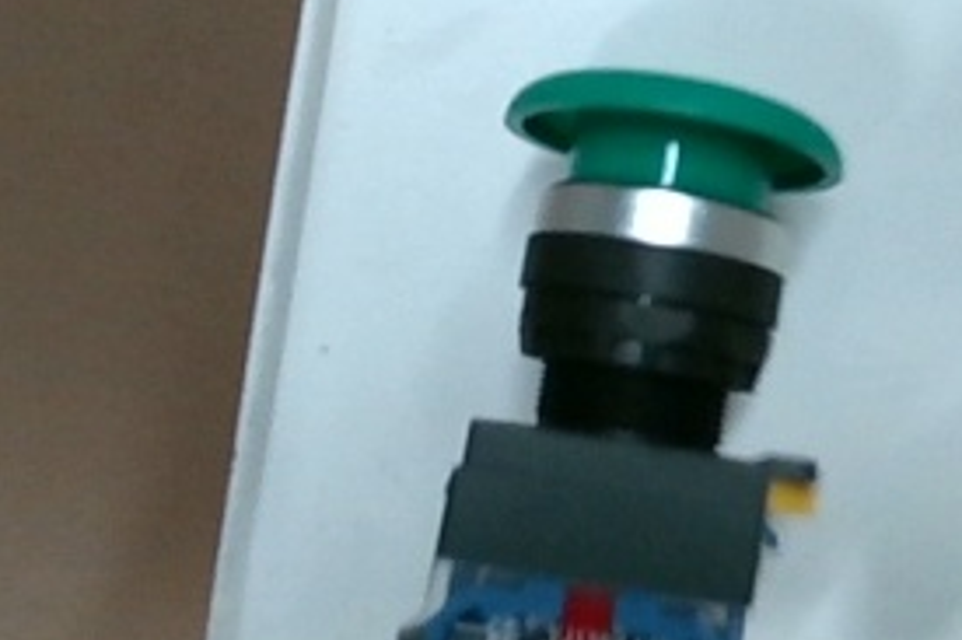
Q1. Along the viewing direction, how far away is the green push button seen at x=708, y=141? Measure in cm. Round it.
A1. 17

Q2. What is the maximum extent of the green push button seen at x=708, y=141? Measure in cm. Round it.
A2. 4

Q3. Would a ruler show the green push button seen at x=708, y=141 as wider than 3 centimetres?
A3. no

